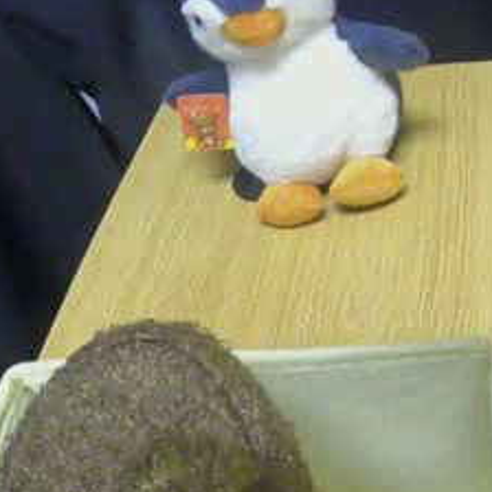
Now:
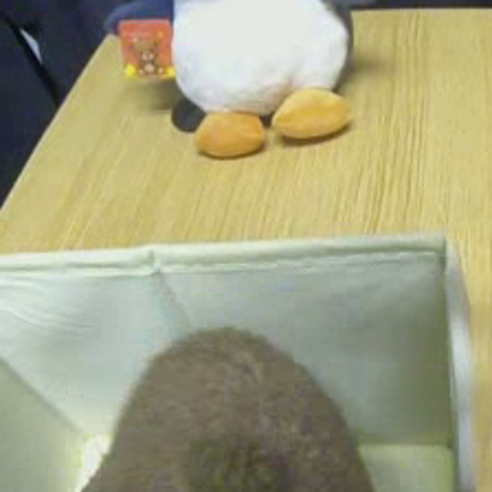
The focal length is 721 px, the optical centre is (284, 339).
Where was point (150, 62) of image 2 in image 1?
[209, 135]
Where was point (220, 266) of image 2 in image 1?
[289, 364]
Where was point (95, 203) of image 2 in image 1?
[164, 273]
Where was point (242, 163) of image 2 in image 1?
[303, 232]
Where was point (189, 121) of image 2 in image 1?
[250, 191]
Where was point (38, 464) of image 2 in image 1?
out of view
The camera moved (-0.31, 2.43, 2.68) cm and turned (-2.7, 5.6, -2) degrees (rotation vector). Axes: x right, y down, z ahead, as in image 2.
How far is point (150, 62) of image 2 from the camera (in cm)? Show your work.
In image 1: (209, 135)
Lens distortion: too large to triangulate
Depth ≈ 47.4 cm
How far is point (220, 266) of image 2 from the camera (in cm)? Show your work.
In image 1: (289, 364)
Lens distortion: too large to triangulate
Depth ≈ 22.8 cm
